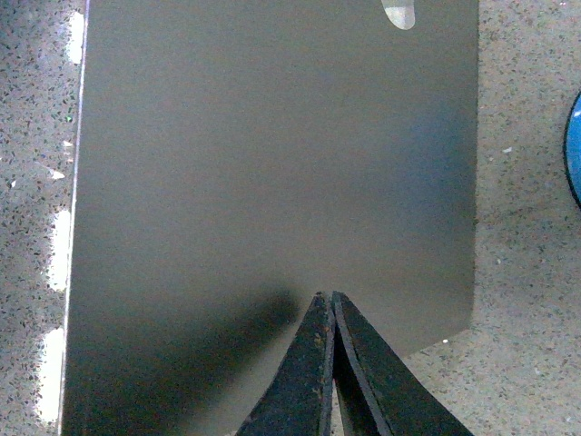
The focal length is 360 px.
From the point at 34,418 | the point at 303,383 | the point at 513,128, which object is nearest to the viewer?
the point at 303,383

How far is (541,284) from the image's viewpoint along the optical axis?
0.746ft

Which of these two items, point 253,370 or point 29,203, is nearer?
point 253,370

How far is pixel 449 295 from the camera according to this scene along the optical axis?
0.651 feet

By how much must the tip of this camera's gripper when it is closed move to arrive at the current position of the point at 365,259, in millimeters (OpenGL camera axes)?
(19, 9, -30)

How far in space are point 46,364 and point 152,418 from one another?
6.91 inches

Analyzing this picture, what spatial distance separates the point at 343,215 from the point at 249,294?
0.144 ft

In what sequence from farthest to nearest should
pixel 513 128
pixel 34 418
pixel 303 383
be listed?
1. pixel 513 128
2. pixel 34 418
3. pixel 303 383

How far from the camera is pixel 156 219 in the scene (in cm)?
8.1

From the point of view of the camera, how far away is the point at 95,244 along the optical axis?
7.2 centimetres

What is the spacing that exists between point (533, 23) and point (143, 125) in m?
0.270

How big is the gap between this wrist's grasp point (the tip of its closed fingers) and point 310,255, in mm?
16

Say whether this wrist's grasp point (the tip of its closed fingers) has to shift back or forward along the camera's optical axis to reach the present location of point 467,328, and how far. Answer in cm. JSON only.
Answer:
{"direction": "forward", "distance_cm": 11.9}

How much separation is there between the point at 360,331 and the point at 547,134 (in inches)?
9.01

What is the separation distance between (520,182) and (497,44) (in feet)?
0.298

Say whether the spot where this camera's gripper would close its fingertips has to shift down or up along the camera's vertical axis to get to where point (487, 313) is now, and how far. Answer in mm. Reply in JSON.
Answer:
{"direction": "down", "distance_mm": 35}

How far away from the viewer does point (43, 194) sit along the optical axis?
21.2 centimetres

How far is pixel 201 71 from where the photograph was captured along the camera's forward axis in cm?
8.8

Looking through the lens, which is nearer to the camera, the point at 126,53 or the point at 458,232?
the point at 126,53

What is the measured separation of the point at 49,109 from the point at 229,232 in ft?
0.628

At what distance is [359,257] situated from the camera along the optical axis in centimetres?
12.8

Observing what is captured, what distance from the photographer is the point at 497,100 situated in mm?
231

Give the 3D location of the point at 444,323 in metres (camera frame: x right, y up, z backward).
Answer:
(0.083, -0.055, -0.194)

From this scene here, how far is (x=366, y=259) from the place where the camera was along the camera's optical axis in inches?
5.15

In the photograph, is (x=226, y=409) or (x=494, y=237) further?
(x=494, y=237)

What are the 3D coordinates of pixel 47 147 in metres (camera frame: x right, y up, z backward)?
(-0.145, 0.045, -0.214)

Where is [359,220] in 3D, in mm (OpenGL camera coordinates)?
(24, 1, -127)
